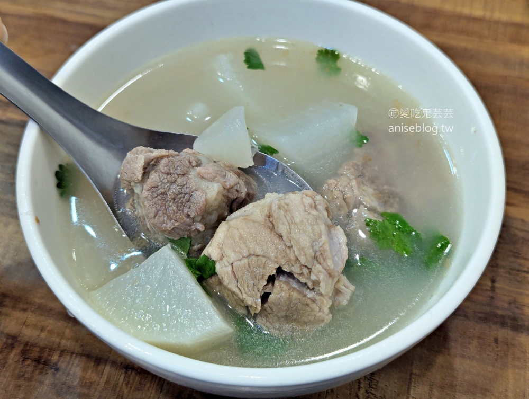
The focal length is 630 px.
[INFO] the chopped green herb located at <393, 233> distance from the white radish cube located at <163, 306> (meters): 0.080
[INFO] the chopped green herb located at <393, 233> grip opening (meters): 0.012
[INFO] width (the chunk of boiled meat located at <281, 262>) (meters): 0.041
